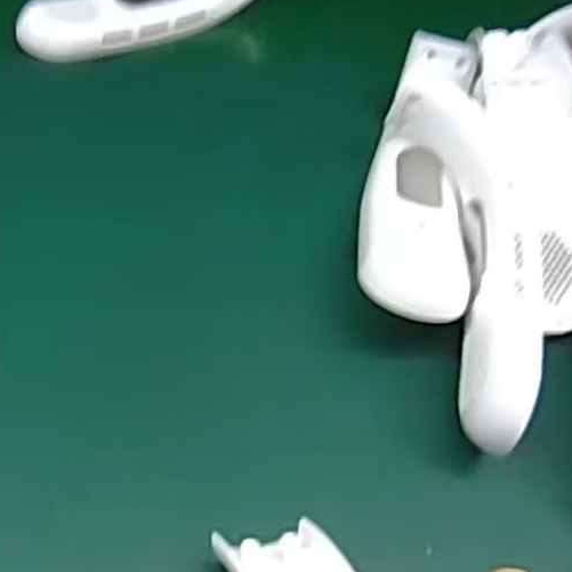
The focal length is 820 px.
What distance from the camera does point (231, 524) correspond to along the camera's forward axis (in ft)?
1.213

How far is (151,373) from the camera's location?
40.6 cm

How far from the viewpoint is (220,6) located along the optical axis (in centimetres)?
55.5

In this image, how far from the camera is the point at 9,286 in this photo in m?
0.450

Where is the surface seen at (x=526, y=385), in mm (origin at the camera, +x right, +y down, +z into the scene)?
(96, 38, 368)

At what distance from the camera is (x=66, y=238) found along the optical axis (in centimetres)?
49.1

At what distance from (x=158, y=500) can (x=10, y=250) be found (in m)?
0.196

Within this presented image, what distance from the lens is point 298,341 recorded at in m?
0.421

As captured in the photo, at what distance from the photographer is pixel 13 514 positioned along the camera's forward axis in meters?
0.347

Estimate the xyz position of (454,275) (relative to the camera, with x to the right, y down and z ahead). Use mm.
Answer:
(78, -7, 412)

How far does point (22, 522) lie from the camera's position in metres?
0.346

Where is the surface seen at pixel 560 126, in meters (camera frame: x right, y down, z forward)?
(0.142, -0.087, 0.454)

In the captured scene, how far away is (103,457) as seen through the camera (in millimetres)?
374
